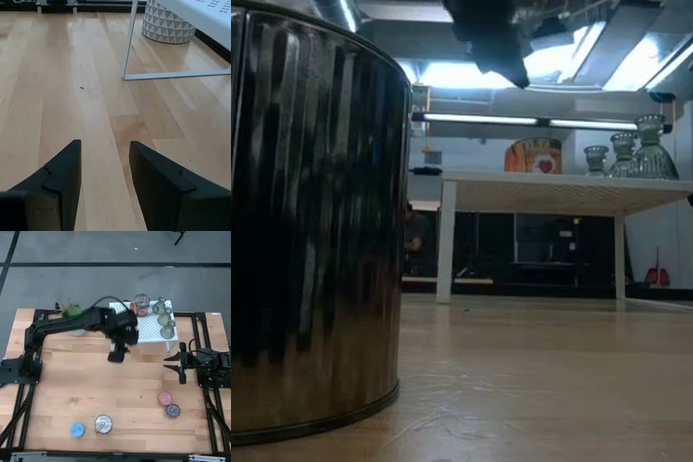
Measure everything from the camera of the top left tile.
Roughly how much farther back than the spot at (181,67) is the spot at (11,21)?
The spot at (11,21) sits 9.4 centimeters further back.
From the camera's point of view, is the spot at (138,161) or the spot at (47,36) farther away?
That would be the spot at (47,36).
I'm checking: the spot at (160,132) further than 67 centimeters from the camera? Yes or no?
no
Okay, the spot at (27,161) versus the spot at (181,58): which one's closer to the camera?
The closer one is the spot at (27,161).
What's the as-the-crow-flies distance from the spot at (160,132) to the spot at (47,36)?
It comes to 36.0 centimeters.
